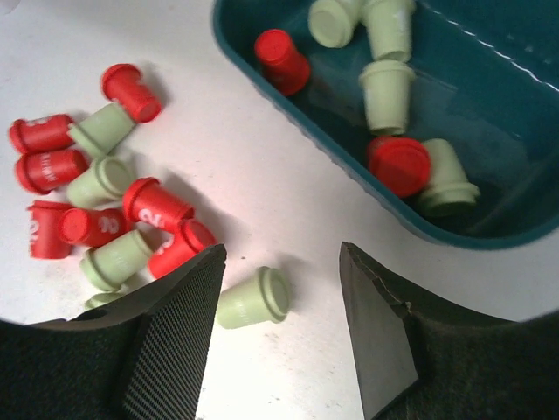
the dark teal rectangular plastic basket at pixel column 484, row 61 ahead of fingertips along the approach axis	156 mm
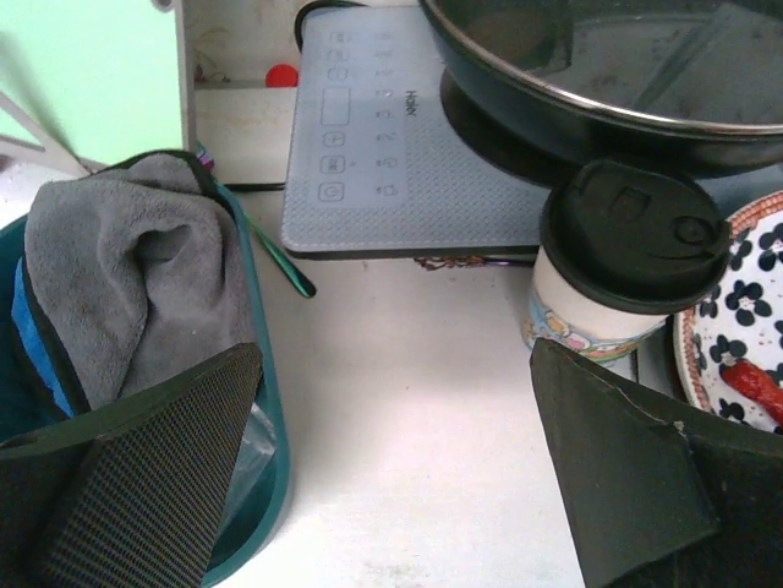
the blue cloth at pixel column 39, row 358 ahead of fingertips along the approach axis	70 mm
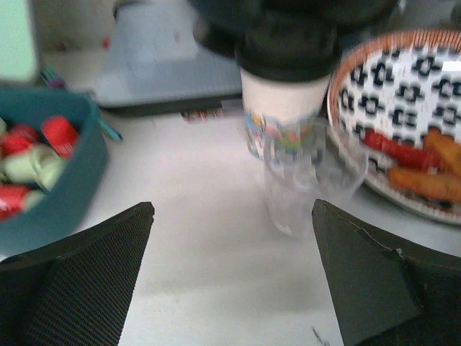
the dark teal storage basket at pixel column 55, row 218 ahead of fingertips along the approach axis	32 mm
